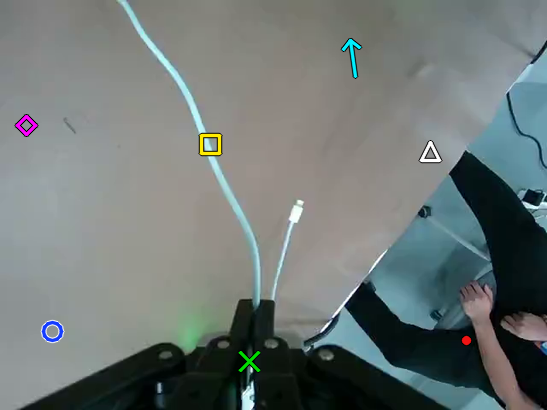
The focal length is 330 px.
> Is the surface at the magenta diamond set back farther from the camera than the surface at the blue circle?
Nope
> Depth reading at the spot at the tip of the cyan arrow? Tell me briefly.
Estimated at 41.8 centimetres.
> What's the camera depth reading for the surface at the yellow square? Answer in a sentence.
I'd say 44.0 centimetres.
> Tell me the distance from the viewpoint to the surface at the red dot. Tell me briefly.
Maybe 119.2 centimetres.
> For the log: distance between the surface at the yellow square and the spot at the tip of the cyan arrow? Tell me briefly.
22.3 centimetres
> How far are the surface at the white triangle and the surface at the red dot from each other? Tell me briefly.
About 99.1 centimetres apart.
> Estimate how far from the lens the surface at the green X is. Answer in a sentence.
The surface at the green X sits about 12.7 centimetres away.
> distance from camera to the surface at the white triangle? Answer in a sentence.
Its depth is about 51.4 centimetres.
